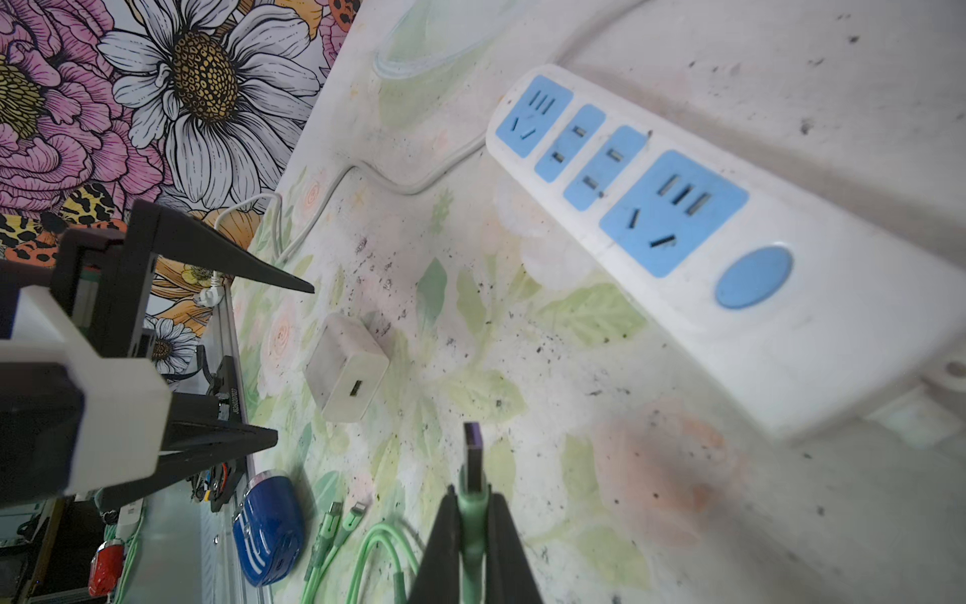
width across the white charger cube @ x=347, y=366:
5.5 centimeters
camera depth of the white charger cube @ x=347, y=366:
22.6 centimeters
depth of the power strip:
9.1 centimeters
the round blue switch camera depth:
10.0 centimeters
